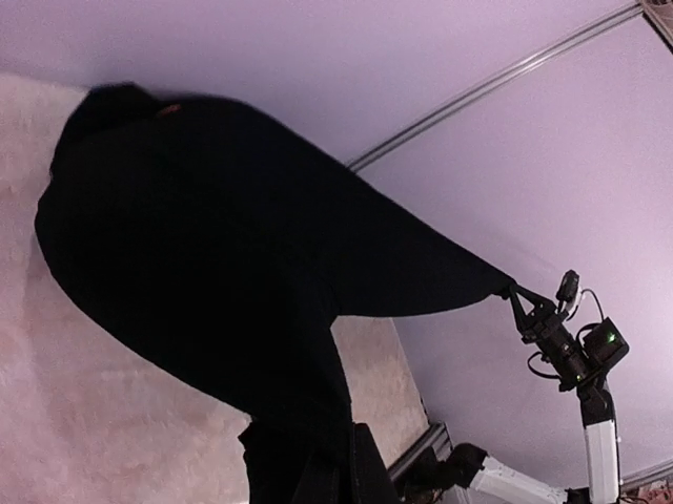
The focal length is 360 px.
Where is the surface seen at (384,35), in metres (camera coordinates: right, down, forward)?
(0.087, -0.374, 0.566)

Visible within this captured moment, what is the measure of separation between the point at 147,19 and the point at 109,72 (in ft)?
0.36

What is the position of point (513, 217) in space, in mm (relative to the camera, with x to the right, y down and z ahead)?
(406, -70, 767)

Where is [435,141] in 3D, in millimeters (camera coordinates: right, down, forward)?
(256, -272, 883)

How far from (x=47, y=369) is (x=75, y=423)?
6.1cm

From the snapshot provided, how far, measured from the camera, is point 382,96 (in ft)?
2.46

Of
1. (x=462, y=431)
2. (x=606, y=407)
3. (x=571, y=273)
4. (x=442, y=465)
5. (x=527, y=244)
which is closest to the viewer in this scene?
(x=606, y=407)

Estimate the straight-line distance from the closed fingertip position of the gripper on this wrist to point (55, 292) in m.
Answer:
0.37

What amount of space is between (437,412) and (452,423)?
0.05 meters

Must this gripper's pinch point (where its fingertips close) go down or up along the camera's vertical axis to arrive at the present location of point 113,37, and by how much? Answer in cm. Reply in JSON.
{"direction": "up", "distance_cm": 34.5}

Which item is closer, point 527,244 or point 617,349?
point 617,349

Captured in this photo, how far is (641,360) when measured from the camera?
0.57m

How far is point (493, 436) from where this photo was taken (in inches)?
30.11

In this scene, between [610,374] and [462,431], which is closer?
[610,374]

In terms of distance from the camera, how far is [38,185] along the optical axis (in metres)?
0.33

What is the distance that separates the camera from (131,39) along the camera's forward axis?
40.4 cm

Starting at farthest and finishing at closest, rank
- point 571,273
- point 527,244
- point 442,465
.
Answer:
1. point 527,244
2. point 442,465
3. point 571,273

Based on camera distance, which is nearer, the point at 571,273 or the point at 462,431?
the point at 571,273

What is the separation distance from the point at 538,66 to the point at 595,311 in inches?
22.91

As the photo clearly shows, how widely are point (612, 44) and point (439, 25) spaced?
469mm

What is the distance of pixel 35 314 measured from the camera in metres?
0.29

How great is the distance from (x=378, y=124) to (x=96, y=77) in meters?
0.63

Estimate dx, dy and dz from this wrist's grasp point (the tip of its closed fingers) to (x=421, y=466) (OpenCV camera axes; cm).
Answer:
(17.4, 38.8, 54.7)

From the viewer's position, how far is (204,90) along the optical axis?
563mm

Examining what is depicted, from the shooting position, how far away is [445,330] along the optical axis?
33.89 inches

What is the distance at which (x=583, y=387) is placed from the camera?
0.46 m

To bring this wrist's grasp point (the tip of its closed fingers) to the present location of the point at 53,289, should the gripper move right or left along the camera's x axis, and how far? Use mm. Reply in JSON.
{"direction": "left", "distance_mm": 302}
